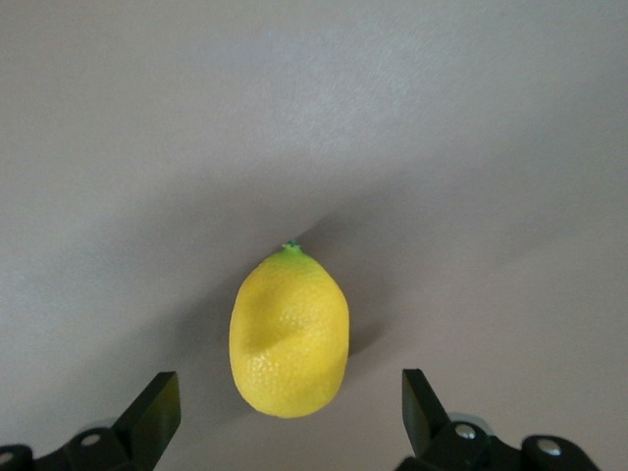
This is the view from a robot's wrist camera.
What does the lemon at (288, 329) measure lengthwise? Use cm. 8.7
How wide does the lemon at (288, 329) measure? Use cm. 5.6
